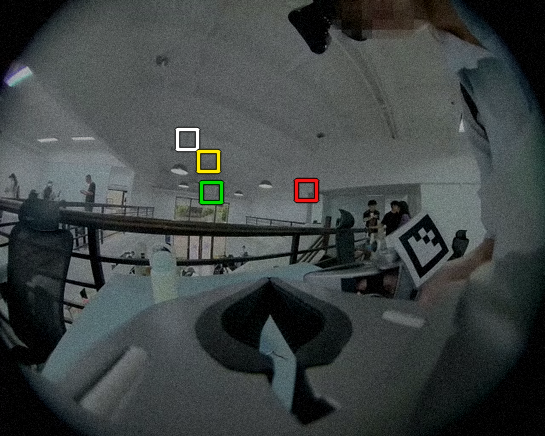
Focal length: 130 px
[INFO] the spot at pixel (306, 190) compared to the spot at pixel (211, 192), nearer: the spot at pixel (306, 190)
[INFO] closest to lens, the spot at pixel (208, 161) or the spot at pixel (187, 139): the spot at pixel (187, 139)
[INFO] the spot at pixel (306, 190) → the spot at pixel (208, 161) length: 4.10 meters
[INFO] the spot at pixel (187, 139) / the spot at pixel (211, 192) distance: 2.76 meters
